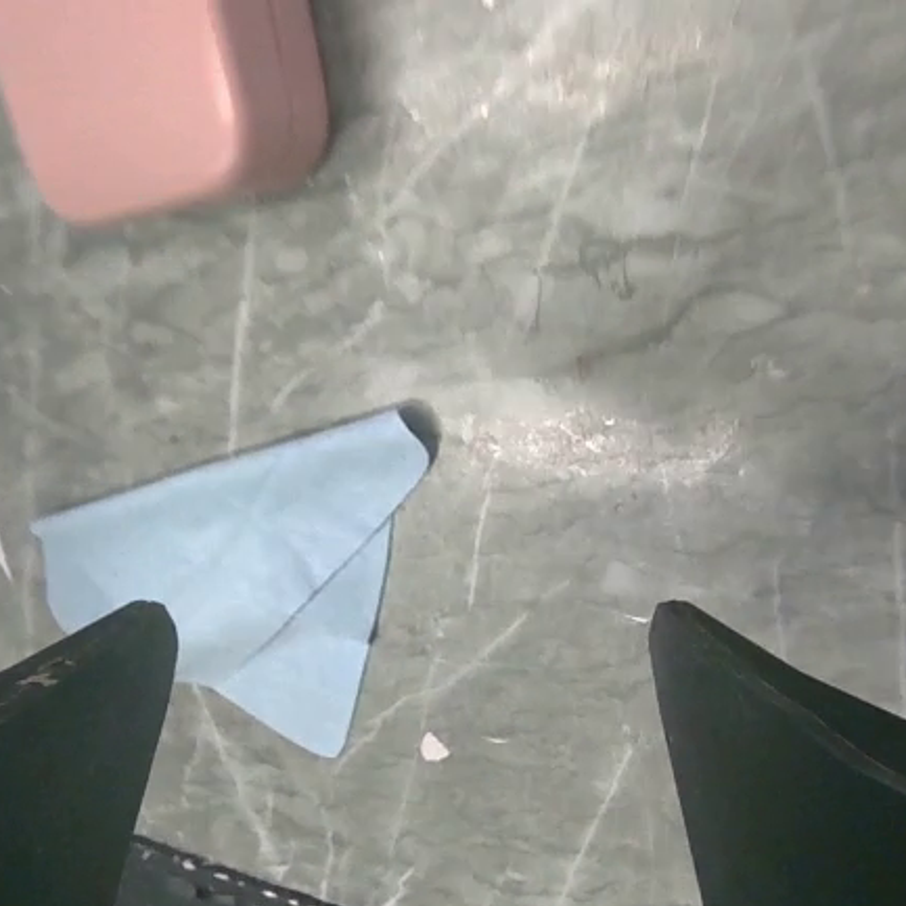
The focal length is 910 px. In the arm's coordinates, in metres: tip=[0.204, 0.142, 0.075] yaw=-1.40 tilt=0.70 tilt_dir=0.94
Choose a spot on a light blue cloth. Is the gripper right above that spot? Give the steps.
Light blue cloth: at (247, 542)
Where the gripper would land: (564, 487)
Error right in the picture ≈ -0.093 m
Error up in the picture ≈ -0.035 m
Picture right, in the arm's axes = (cos(yaw), sin(yaw)) = (cos(-1.40), sin(-1.40)) = (0.170, -0.985)
Picture up, in the arm's axes = (-sin(yaw), cos(yaw)) = (0.985, 0.170)
Move = error right · picture right + error up · picture up = -0.093 · (0.170, -0.985) + (-0.035) · (0.985, 0.170) = (-0.050, 0.086) m
Target = tip + move = (0.204, 0.142) + (-0.050, 0.086) = (0.154, 0.228) m
Length of the move = √((-0.050)² + 0.086²) = 0.099 m
Lined up (within 0.02 m)? 0.099 ≥ 0.02, so no
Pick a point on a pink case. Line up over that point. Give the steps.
Pink case: at (160, 88)
Where the gripper would land: (564, 487)
Error right in the picture ≈ -0.076 m
Error up in the picture ≈ 0.081 m
Picture right, in the arm's axes = (cos(yaw), sin(yaw)) = (cos(-1.40), sin(-1.40)) = (0.170, -0.985)
Picture up, in the arm's axes = (-sin(yaw), cos(yaw)) = (0.985, 0.170)
Move = error right · picture right + error up · picture up = -0.076 · (0.170, -0.985) + 0.081 · (0.985, 0.170) = (0.067, 0.089) m
Target = tip + move = (0.204, 0.142) + (0.067, 0.089) = (0.271, 0.231) m
Length of the move = √(0.067² + 0.089²) = 0.111 m
Lined up already (within 0.02 m)? 0.111 ≥ 0.02, so no
